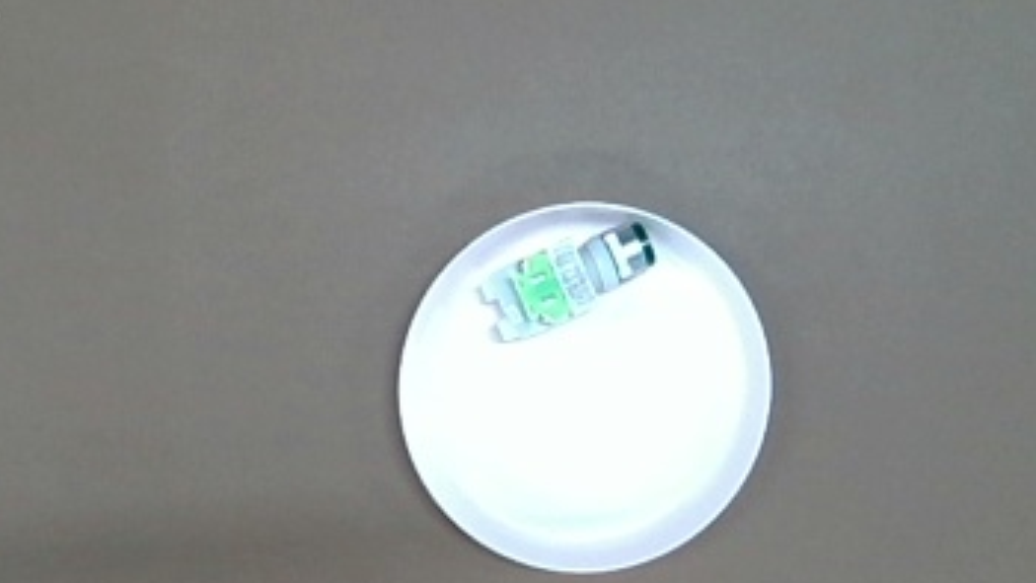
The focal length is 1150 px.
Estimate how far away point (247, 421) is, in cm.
59.7
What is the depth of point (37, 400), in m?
0.60
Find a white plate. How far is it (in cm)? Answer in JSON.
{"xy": [593, 445], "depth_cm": 58.8}
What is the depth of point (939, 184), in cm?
56.6
